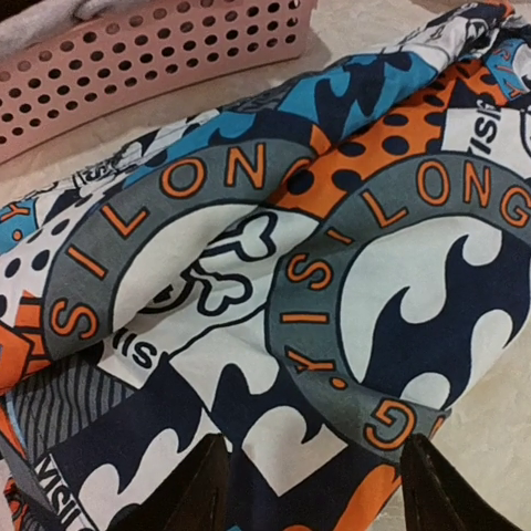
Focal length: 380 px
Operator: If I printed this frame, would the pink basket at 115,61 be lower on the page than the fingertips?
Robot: No.
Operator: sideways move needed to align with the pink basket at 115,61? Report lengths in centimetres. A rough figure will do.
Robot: Approximately 13 cm left.
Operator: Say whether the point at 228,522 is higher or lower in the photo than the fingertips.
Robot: The point at 228,522 is lower in the photo.
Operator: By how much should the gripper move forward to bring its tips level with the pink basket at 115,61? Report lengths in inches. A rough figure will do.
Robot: 7 in forward.
